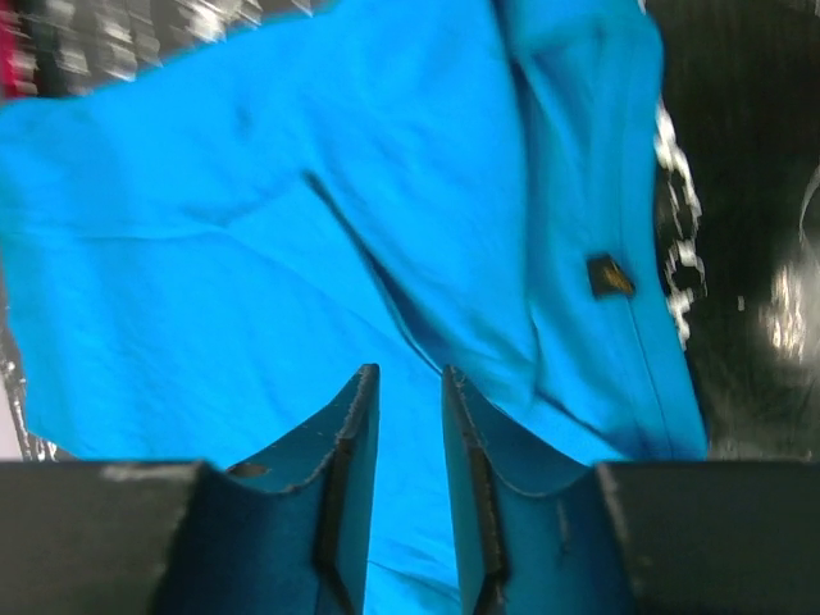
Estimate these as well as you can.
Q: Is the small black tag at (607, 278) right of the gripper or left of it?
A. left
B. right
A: B.
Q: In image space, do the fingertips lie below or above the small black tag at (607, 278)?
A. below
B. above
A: A.
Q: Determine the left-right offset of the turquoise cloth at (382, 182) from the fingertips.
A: left by 1.3 cm
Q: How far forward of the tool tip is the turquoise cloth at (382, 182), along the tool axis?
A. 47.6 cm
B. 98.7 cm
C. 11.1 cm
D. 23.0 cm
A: C.
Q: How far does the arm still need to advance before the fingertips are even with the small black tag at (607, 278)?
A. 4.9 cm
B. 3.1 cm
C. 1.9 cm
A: A.
